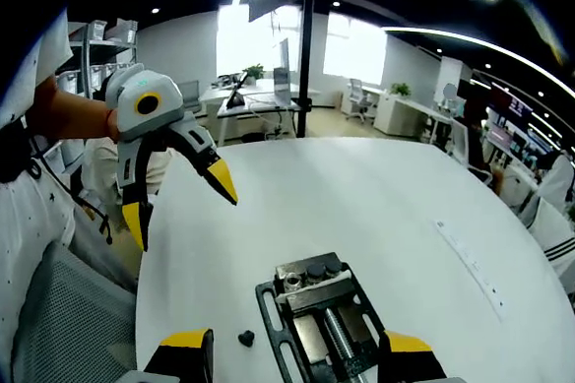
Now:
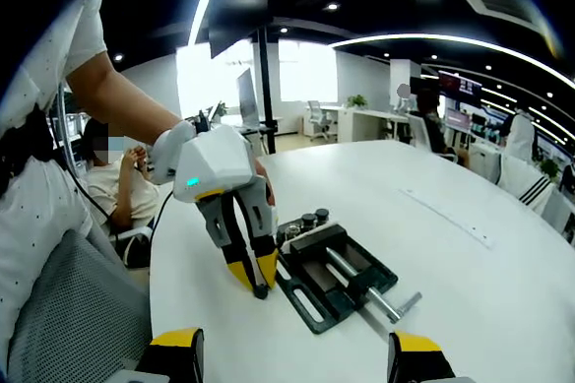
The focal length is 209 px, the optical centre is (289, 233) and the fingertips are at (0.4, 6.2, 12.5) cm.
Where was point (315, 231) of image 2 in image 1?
[319, 286]
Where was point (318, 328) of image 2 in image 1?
out of view
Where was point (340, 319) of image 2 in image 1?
out of view
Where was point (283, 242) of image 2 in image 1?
[279, 292]
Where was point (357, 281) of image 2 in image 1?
[348, 365]
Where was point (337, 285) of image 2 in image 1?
[326, 356]
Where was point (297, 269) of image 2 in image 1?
[290, 324]
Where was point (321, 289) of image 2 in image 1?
[307, 359]
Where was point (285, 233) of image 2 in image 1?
[284, 281]
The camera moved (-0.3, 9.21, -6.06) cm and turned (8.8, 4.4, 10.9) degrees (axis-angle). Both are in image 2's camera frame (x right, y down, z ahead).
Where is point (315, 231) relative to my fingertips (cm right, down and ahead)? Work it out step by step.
In image 1: (319, 286)
Lens distortion: small
With the camera's turn undone = (319, 286) rotated by (-8.8, -4.4, -10.9) degrees = (317, 315)
Parallax in y = 315 - 231 = 84 px
Pixels from centre = 315 - 233 = 82 px
Depth = (focal length * move down - pixels from centre * move ahead) / parallax = (209 * 9.21 - 82 * (-6.06)) / 84 = (1924.89 - (-496.92)) / 84 = 2421.81 / 84 = 28.8 cm
Right of the camera = (x - centre x) * depth / focal length = (315 - 289) * 28.8 / 209 = 3.6 cm
Down from the camera = (y - centre y) * depth / focal length = (231 - 233) * 28.8 / 209 = -0.3 cm
From the fingertips = (right, down, depth) - fingertips = (3.6, -0.3, 28.8) - (0.4, 6.2, 12.5) = (3.2, -6.5, 16.3) cm
Is that point where the fingertips would close? no
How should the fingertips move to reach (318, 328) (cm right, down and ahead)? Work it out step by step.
In image 1: out of view, so can't triangulate
Depth ≈ 21.2 cm
Right of the camera ≈ 3.2 cm
Down from the camera ≈ 10.4 cm
From the fingertips = (right, down, depth) - fingertips = (3.2, 10.4, 21.2) - (0.4, 6.2, 12.5) = (2.8, 4.2, 8.7) cm
Is that point where the fingertips would close? no
